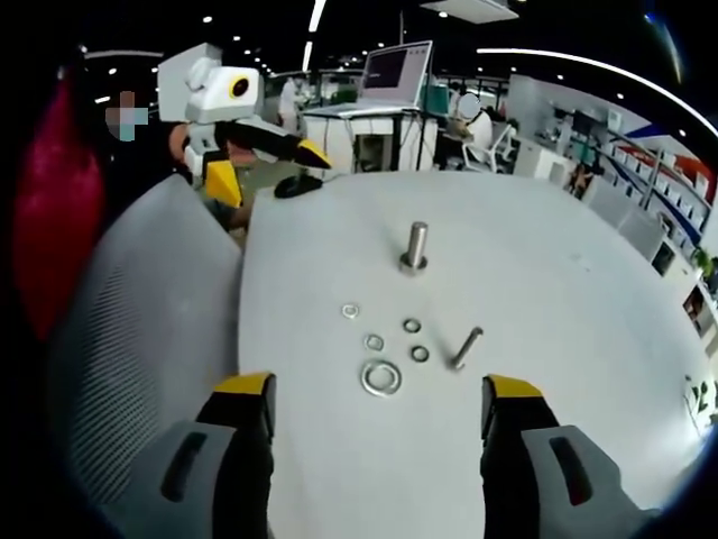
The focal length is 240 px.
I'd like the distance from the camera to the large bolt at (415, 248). ~0.273 m
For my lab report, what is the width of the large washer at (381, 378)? ~0.035 m
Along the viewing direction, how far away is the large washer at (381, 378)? ~0.196 m
